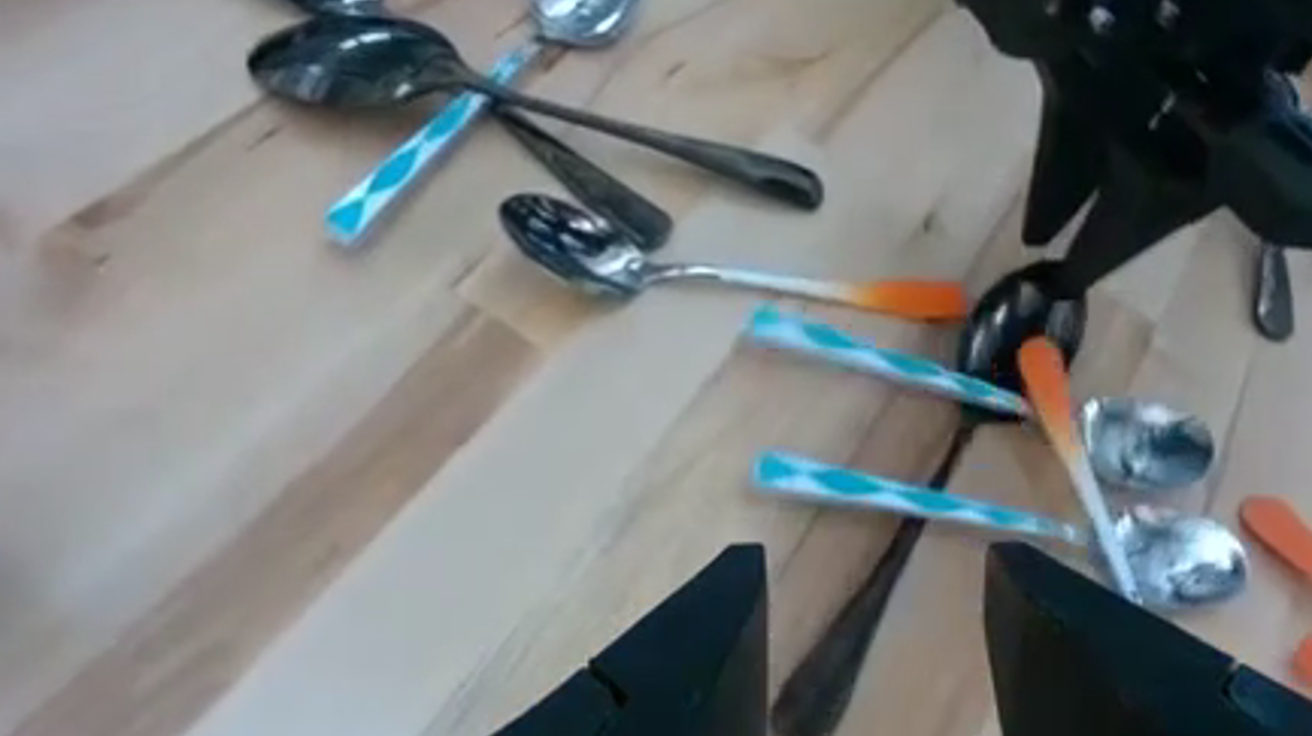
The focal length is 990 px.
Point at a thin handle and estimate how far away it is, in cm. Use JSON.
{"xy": [586, 180], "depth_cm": 34.8}
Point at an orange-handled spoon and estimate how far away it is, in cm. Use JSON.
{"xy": [1274, 525], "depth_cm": 37.2}
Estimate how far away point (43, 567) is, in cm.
24.0
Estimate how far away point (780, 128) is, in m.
0.394
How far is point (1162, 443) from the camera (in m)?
0.358
